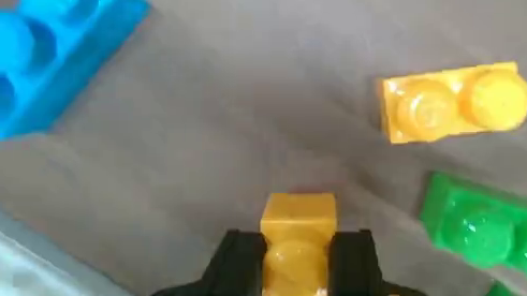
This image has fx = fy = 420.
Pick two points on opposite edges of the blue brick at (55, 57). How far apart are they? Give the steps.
True size ≈ 5.7 cm
Edges: (1, 10), (86, 85)
Size in the image = sqrt((86 - 1)^2 + (85 - 10)^2) = 113 px
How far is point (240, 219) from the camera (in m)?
0.238
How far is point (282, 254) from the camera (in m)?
0.134
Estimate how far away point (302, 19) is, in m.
0.226
